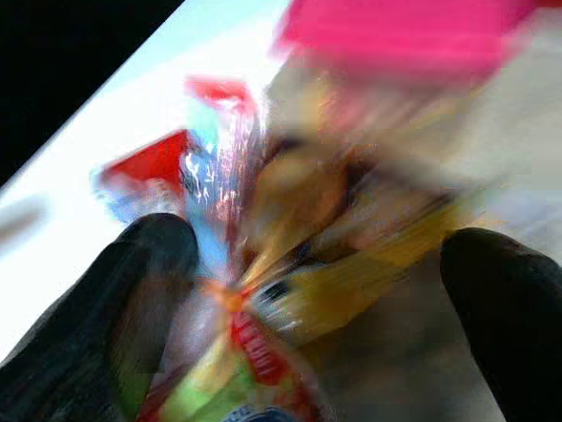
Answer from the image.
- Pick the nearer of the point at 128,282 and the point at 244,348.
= point at 128,282
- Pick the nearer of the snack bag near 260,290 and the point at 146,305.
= point at 146,305
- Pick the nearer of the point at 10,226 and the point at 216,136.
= point at 216,136
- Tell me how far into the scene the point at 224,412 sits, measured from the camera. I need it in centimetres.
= 9.5
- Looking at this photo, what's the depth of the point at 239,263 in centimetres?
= 10.2
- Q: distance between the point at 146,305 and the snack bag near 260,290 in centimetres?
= 3.5
